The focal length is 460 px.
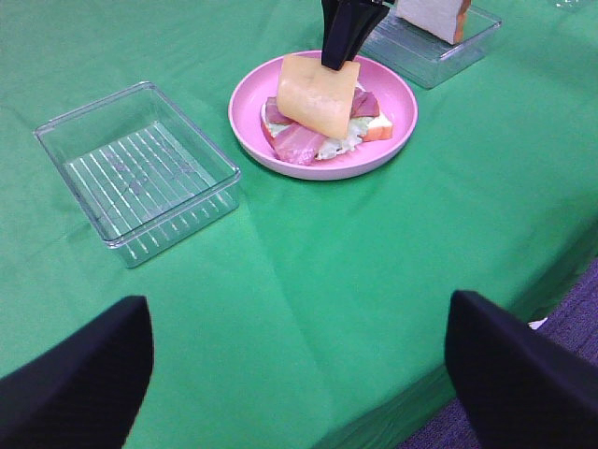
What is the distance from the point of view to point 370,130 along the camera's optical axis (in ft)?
1.656

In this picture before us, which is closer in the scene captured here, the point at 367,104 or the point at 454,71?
the point at 367,104

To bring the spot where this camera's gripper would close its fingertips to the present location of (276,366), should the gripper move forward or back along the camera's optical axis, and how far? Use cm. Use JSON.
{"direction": "forward", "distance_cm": 24.0}

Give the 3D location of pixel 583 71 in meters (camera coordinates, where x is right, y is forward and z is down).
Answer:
(0.370, 0.601, -0.171)

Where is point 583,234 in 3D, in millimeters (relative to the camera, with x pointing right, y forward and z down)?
(275, 448, 29)

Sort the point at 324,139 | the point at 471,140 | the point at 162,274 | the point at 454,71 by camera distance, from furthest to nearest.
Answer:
1. the point at 454,71
2. the point at 471,140
3. the point at 324,139
4. the point at 162,274

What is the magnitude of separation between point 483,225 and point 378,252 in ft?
0.352

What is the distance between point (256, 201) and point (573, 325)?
974 mm

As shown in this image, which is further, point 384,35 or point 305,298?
point 384,35

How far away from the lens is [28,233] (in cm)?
44.8

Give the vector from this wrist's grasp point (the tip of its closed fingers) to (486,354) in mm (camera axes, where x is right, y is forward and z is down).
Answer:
(40, -21, 1)

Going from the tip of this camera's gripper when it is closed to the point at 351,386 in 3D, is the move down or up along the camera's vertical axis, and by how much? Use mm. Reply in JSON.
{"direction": "down", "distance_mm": 106}

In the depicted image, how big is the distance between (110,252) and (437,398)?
0.321m

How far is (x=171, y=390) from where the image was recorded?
0.350 m

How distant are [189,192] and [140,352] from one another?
37.7cm

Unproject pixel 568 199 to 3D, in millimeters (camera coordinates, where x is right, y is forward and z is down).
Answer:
(271, 465, -4)

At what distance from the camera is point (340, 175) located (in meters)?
0.468

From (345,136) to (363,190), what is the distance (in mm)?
60

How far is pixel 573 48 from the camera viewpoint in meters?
0.636

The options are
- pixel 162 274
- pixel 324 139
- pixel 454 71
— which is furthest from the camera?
pixel 454 71

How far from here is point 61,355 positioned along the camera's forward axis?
0.087 metres

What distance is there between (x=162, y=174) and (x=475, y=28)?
456mm

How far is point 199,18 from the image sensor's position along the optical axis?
0.711 metres

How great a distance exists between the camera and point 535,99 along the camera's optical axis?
22.30 inches

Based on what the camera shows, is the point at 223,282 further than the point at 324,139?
No

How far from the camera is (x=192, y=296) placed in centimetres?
40.1

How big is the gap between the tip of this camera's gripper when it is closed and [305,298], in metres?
0.281
